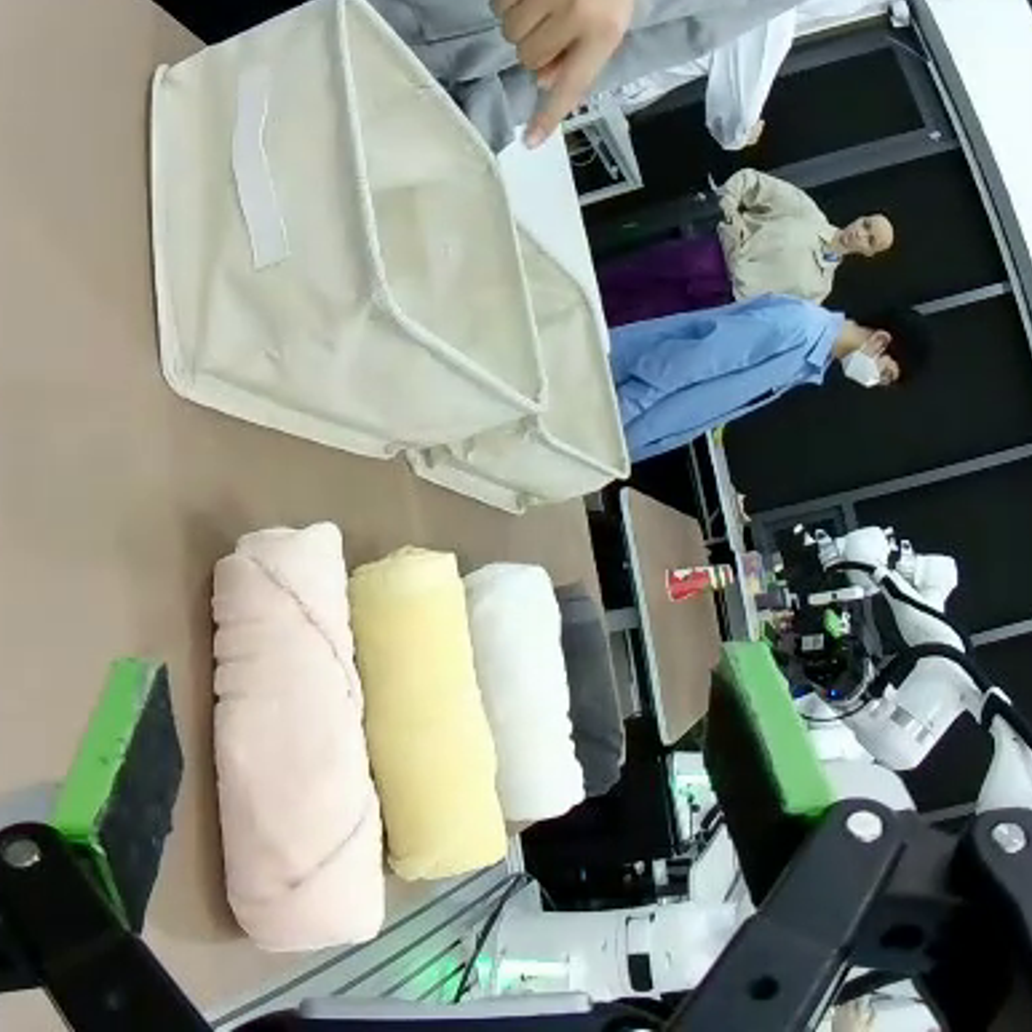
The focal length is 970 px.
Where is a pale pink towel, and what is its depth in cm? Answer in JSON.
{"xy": [303, 830], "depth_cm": 42.4}
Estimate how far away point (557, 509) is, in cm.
117.9
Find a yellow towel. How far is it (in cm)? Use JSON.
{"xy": [426, 731], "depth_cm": 58.5}
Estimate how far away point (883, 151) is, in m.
4.29
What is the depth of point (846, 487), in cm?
449.4
